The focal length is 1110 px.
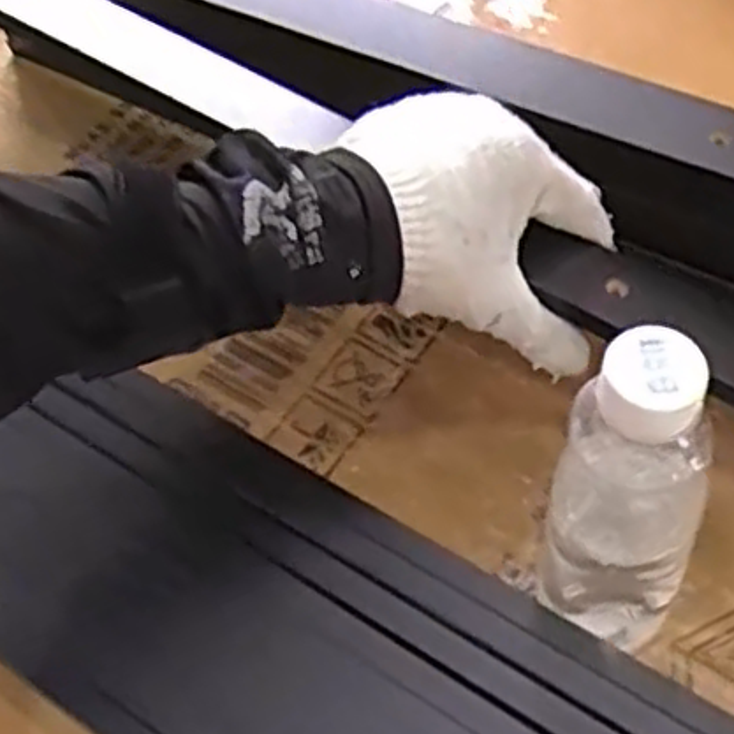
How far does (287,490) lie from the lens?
0.49 meters

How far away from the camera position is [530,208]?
43.2 cm

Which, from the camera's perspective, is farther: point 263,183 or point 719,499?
point 719,499

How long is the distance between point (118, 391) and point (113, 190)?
0.476 feet

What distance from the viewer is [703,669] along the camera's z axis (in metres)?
0.48

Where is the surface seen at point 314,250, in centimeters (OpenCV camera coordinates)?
(-1.9, -4.3, 40.5)

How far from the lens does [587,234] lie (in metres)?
0.46

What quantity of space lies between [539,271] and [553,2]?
1.057 feet

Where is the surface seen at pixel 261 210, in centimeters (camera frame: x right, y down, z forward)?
(-3.8, -5.7, 40.2)

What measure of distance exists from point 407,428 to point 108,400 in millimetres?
143

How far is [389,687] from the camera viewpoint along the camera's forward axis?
0.46 m

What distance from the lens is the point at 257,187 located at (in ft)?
1.32

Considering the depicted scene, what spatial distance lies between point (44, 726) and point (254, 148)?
25.0 centimetres

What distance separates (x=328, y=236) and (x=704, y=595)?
0.24 m

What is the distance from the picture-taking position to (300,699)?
0.46m

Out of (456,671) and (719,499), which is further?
(719,499)

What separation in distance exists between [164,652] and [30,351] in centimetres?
16.1

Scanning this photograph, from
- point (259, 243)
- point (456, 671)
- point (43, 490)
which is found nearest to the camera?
point (259, 243)

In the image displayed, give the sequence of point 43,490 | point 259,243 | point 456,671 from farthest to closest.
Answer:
1. point 43,490
2. point 456,671
3. point 259,243

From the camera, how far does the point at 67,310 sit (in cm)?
37.8

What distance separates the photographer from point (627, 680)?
0.44 m

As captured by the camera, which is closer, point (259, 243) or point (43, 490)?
point (259, 243)

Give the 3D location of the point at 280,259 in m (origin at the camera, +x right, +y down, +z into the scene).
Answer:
(-0.031, -0.039, 0.404)
